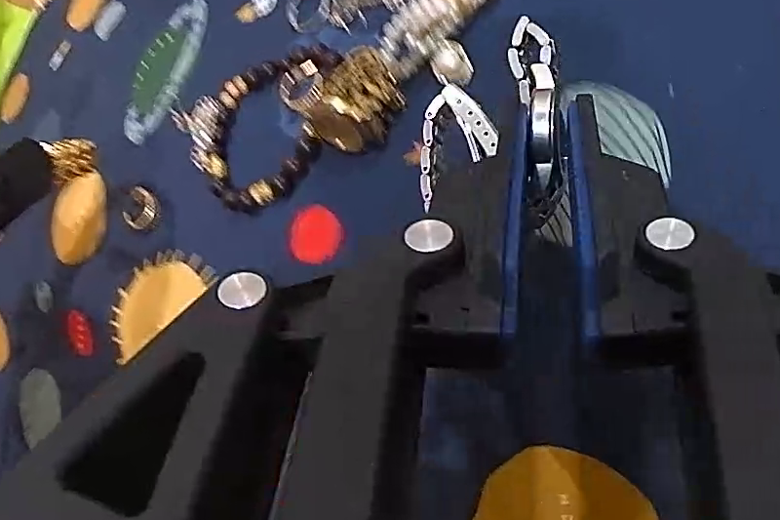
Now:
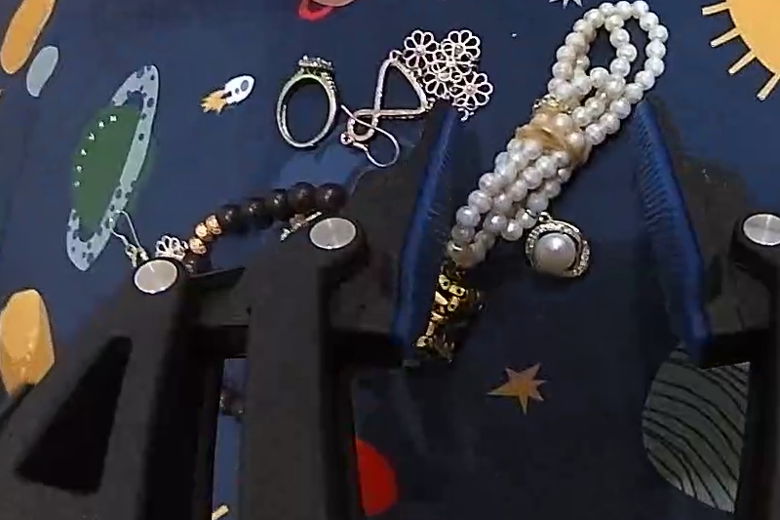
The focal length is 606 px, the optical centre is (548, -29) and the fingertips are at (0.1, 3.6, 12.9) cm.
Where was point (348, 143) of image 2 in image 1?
[335, 25]
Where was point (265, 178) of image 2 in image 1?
[279, 51]
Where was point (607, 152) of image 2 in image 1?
[488, 10]
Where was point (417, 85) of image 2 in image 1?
out of view
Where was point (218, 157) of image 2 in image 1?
[247, 45]
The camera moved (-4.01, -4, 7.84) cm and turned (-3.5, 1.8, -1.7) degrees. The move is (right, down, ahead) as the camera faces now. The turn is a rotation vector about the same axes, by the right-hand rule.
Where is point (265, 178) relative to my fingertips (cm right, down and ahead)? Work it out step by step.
Same point in image 1: (279, 51)
Lens distortion: too large to triangulate
Estimated depth ≈ 14.2 cm
Right of the camera ≈ -7.5 cm
Down from the camera ≈ 5.5 cm
Offset = (right, down, depth) - fingertips = (-7.5, 5.5, 14.2) - (0.1, 3.6, 12.9) = (-7.6, 1.9, 1.3) cm
If I closed now, would that point be between the fingertips? no
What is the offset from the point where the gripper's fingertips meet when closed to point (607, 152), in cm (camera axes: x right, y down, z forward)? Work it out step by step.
Same point in image 1: (488, 10)
Lens distortion: small
Without the rotation = (488, 10) rotated by (3.5, -1.8, 1.7) degrees = (468, -29)
Disparity in y = -29 - 152 = -181 px
Pixels from centre = -29 - (-29) = 0 px
Depth = (focal length * move down - pixels from centre * move ahead) / disparity = (606 * (-4) - 0 * 7.84) / (-181) = (-2424 - 0) / (-181) = -2424 / (-181) = 13.4 cm
Right of the camera = (x - centre x) * depth / focal length = (607 - 548) * 13.4 / 606 = 1.3 cm
Down from the camera = (y - centre y) * depth / focal length = (152 - (-29)) * 13.4 / 606 = 4.0 cm
Offset = (right, down, depth) - fingertips = (1.3, 4.0, 13.4) - (0.1, 3.6, 12.9) = (1.2, 0.4, 0.5) cm
If I closed now, would that point be between the fingertips? yes
